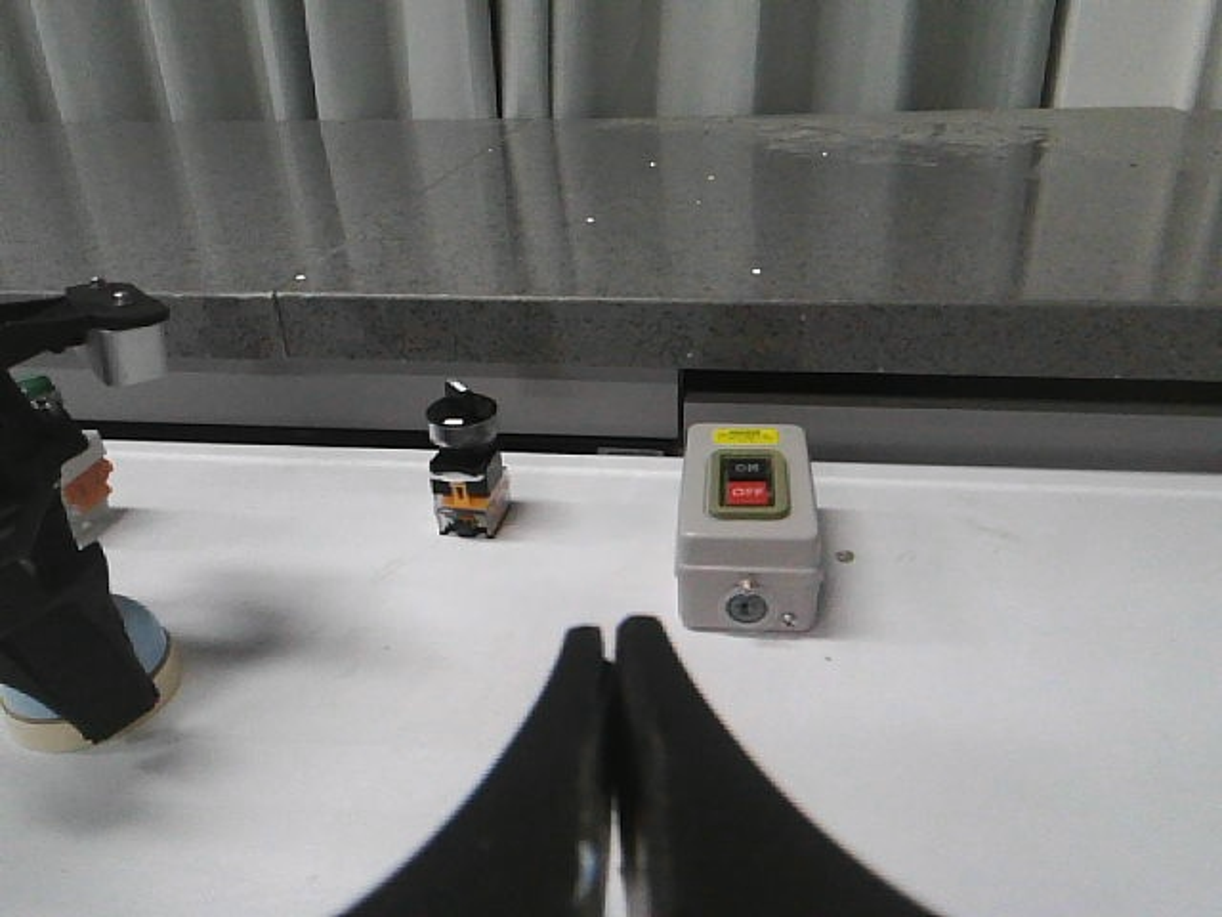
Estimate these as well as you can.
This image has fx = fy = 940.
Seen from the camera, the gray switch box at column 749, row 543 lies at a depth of 0.374 m.
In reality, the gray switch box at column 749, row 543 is 0.055 m wide.
